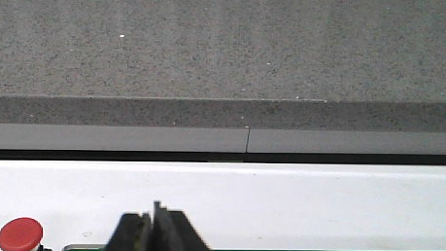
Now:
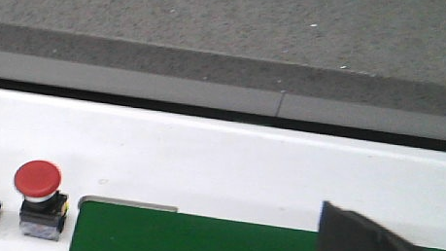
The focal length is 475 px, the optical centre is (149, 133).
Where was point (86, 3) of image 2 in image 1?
[58, 69]
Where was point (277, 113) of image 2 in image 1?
[246, 148]
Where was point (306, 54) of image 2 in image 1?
[263, 91]
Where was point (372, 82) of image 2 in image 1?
[327, 108]
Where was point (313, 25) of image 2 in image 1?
[268, 64]
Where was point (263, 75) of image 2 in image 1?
[227, 114]
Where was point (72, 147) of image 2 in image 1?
[56, 203]
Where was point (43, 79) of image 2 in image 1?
[24, 143]
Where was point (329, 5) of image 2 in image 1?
[282, 44]
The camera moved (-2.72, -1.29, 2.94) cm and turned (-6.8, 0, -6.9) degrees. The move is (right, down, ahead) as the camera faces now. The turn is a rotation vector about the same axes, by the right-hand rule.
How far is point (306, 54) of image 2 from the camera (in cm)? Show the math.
Match in image 1: (263, 91)
Lens distortion: small
Corrected for the turn = (263, 91) rotated by (6.8, 0, 6.9) degrees = (273, 48)
Shift in x = 273 - 306 = -33 px
Pixels from centre = 273 - 149 = 124 px
Depth = (focal length * move right - pixels from centre * move ahead) / shift = (475 * (-2.72) - 124 * 2.94) / (-33) = (-1292 - 364.56) / (-33) = -1656.56 / (-33) = 50.2 cm
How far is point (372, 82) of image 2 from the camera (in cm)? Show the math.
Match in image 1: (327, 108)
Lens distortion: small
Corrected for the turn = (327, 108) rotated by (6.8, 0, 6.9) degrees = (334, 73)
Shift in x = 334 - 372 = -38 px
Pixels from centre = 334 - 149 = 185 px
Depth = (focal length * move right - pixels from centre * move ahead) / shift = (475 * (-2.72) - 185 * 2.94) / (-38) = (-1292 - 543.9) / (-38) = -1835.9 / (-38) = 48.3 cm
